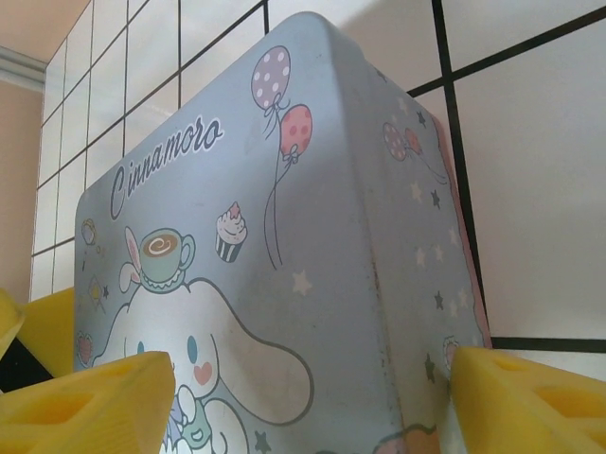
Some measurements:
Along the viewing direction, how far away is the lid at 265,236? 0.095 m
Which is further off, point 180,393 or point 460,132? point 460,132
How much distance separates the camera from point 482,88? 0.137 m
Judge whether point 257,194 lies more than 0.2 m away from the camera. no
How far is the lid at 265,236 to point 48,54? 0.726 m
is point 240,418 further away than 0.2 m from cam no
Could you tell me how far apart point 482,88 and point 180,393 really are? 0.148 m
